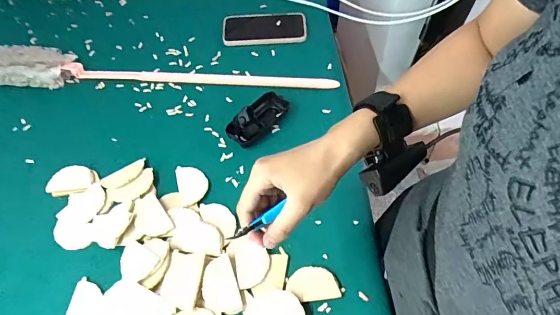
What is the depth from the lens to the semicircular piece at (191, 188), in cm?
56.1
